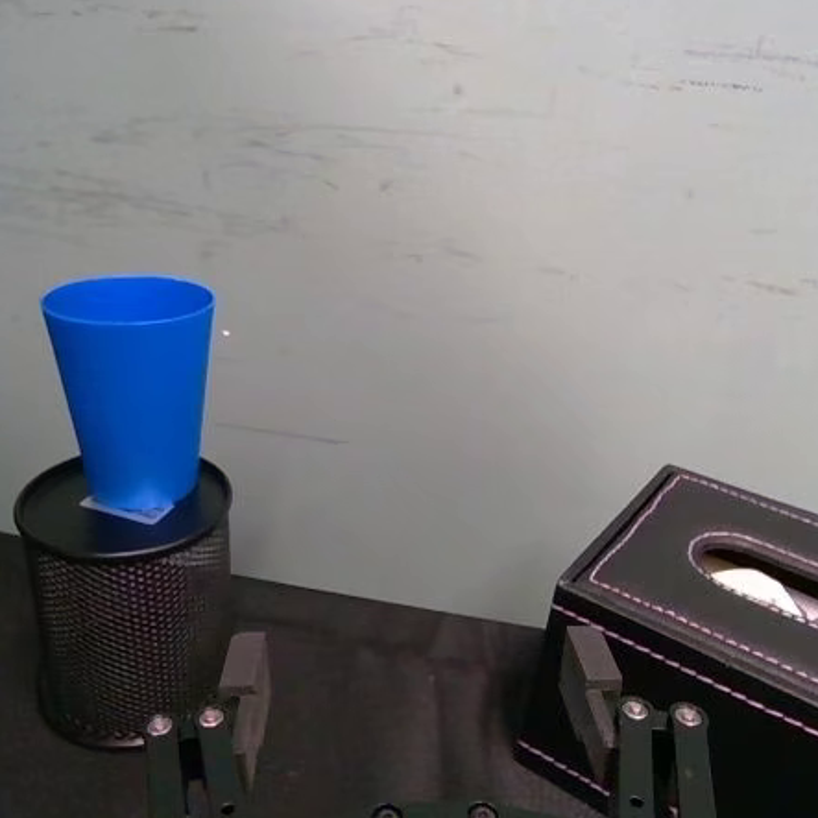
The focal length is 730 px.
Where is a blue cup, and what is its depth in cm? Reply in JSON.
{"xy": [133, 392], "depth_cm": 25.9}
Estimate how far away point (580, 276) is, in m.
0.543
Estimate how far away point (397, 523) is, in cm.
67.4
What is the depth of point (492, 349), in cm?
58.3
